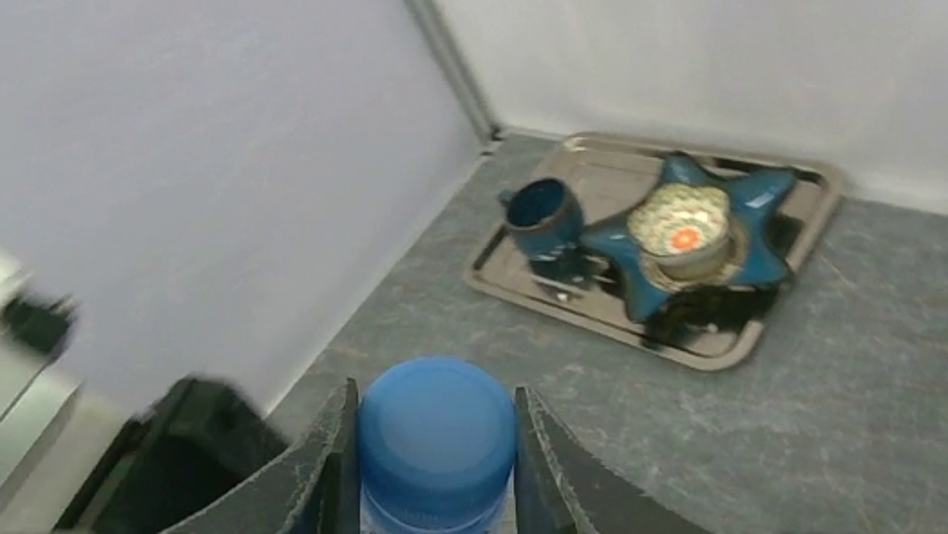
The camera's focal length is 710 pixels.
A scanner reads this picture one horizontal line at a time, beginning with the top line. Which of the dark blue mug seen at <541, 214> or the blue bottle seen at <438, 476> does it reach first?
the dark blue mug
With columns numbered from the left edge, is the column shift that would bring the blue star-shaped dish seen at <758, 192> to the centre positive or negative?
negative
